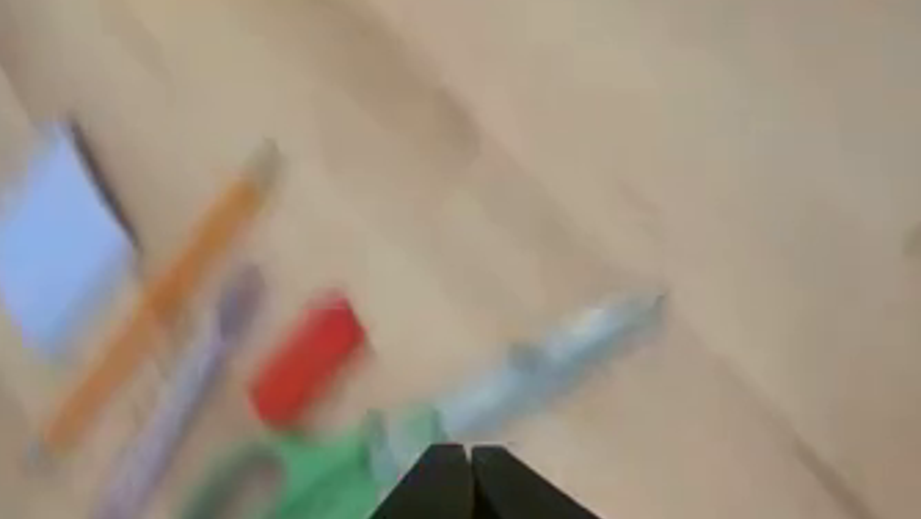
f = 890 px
Prompt: Distance of the light blue square notepad from the gripper fingertips?
Response: 32.7 centimetres

Prompt: how much distance between gripper fingers and the green-handled scissors
Response: 19.3 centimetres

